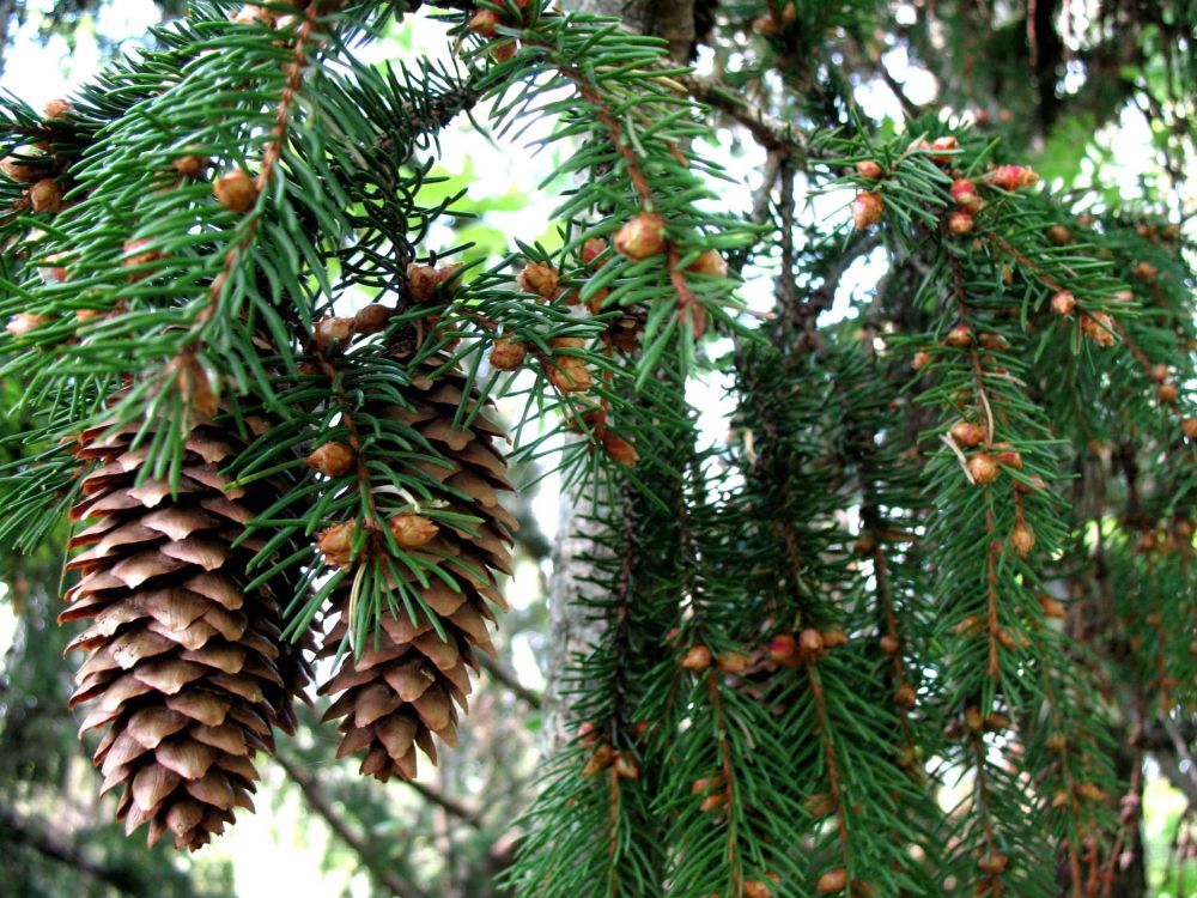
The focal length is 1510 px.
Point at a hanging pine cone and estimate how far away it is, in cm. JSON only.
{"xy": [175, 635], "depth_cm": 39.9}
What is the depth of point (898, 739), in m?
0.53
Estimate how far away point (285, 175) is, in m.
0.38
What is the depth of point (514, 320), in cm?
42.5
